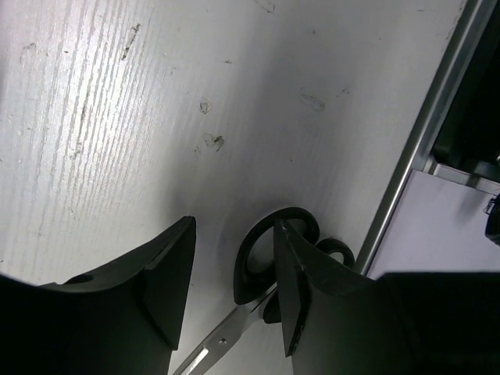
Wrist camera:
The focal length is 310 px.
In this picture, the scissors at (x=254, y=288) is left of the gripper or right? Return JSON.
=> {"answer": "right"}
